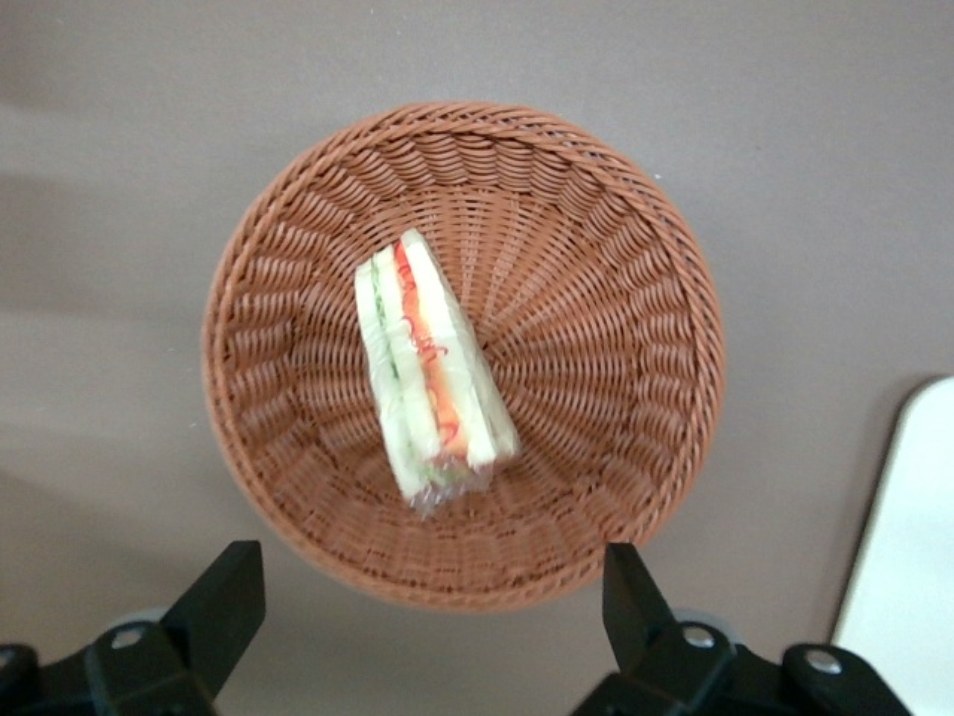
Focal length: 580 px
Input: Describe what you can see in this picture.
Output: A wrapped sandwich lies in a round brown wicker basket on a grey surface, with two black gripper fingers at the bottom and part of a white object at the right edge.
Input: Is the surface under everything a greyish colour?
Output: Yes, it is grey.
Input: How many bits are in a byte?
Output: Eight bits
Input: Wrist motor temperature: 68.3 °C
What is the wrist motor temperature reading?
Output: 68.3 °C
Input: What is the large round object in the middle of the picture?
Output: A brown wicker basket
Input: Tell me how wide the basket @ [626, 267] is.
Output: about 28.9cm
